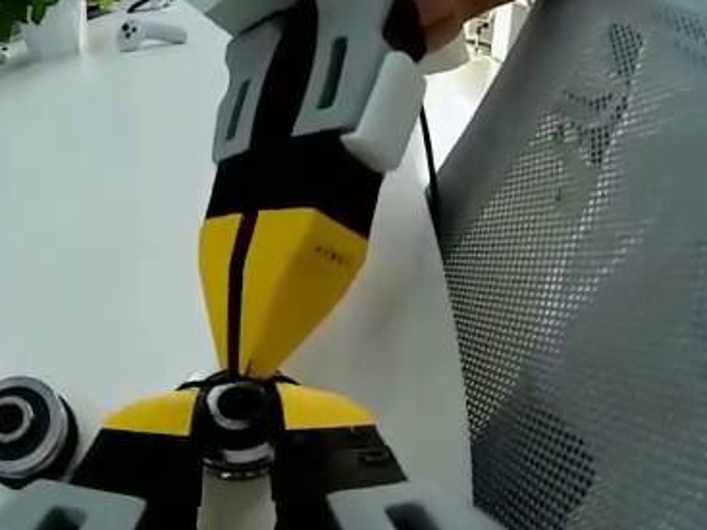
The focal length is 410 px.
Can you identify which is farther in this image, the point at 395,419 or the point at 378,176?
the point at 395,419

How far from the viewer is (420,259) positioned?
22.0 cm

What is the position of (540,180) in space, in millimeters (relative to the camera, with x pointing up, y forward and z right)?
(42, 209, 107)

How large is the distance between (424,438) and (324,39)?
14.3cm

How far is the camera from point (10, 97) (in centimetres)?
37.3

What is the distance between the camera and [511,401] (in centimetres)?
17.4

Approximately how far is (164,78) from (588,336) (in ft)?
1.63

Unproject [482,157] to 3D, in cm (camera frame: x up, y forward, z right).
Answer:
(6.5, 24.8, 8.6)

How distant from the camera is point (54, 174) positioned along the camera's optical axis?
24.1cm

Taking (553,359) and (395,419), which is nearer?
(395,419)

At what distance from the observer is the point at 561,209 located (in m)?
0.19

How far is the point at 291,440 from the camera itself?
0.09 m

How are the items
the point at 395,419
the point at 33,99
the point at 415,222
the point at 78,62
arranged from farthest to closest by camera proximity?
the point at 78,62, the point at 33,99, the point at 415,222, the point at 395,419

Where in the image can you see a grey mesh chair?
(644, 317)

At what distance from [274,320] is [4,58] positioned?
0.94m

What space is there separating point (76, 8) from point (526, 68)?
0.75m

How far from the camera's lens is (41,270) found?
0.560ft

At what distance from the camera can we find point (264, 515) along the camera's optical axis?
0.11m

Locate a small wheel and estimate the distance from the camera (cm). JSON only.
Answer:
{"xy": [241, 419], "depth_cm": 12.1}
